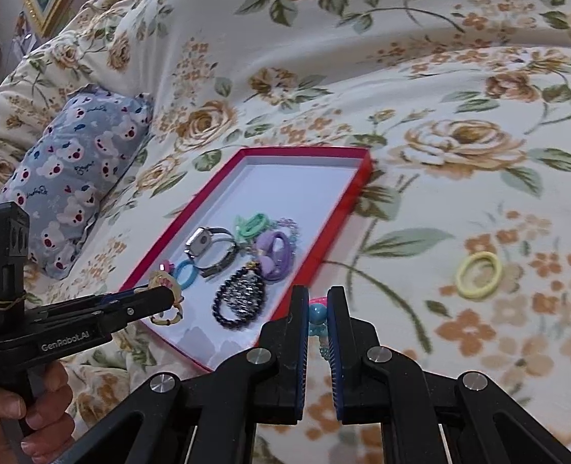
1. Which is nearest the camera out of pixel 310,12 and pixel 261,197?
Pixel 261,197
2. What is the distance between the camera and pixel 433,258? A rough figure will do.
23 centimeters
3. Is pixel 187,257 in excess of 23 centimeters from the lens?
Yes
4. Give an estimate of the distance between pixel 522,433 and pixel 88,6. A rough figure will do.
149 centimeters
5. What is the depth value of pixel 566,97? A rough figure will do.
26 centimeters
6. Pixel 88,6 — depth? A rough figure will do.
82 centimeters
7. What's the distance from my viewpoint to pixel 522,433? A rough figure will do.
4 centimeters
